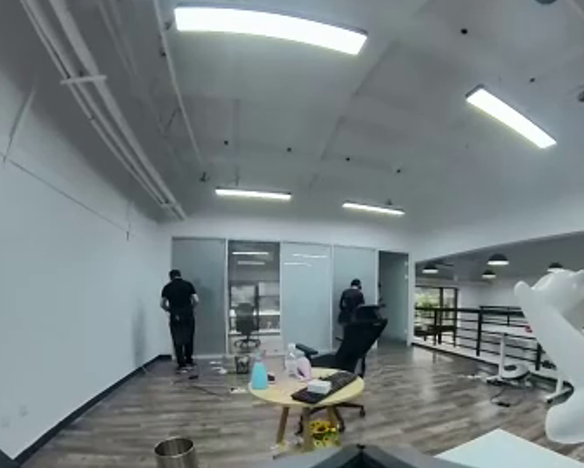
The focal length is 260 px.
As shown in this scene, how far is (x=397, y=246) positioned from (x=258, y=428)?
5.062m

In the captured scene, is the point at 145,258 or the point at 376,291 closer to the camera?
the point at 145,258

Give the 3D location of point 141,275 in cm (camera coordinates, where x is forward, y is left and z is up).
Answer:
(430.4, 252.6, -56.8)

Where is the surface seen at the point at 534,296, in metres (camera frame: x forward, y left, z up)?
(0.167, -0.214, -0.042)

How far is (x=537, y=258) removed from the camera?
4946mm

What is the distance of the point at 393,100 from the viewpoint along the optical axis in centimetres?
325.5

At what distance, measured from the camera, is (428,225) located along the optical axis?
5415 mm

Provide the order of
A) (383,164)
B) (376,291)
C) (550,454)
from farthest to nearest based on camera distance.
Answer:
(376,291)
(383,164)
(550,454)

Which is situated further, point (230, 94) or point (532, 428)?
point (230, 94)

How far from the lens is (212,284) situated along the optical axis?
525.3cm

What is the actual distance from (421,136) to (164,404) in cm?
496.5

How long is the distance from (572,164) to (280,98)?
4.014 meters

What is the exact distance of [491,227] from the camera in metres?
3.790

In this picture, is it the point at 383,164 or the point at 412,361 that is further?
the point at 383,164

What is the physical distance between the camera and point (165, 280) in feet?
16.815

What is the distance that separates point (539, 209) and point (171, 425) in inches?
209.97

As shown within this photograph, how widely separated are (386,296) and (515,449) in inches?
221.36

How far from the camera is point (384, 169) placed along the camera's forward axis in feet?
16.482

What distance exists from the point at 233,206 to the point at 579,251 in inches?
319.08

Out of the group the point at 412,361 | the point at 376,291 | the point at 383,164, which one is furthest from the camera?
the point at 376,291

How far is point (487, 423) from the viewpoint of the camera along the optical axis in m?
1.453

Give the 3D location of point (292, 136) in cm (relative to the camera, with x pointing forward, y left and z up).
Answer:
(442.9, 2.0, 157.9)

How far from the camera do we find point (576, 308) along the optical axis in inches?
5.45
